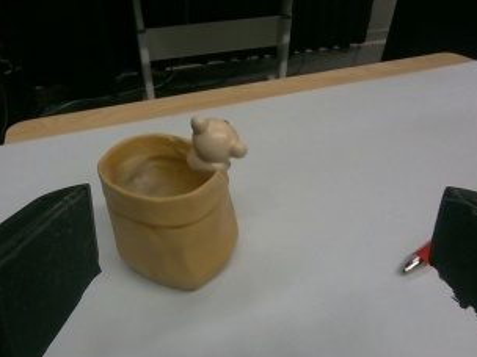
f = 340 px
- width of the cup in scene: 7 cm.
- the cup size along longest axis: 11 cm.
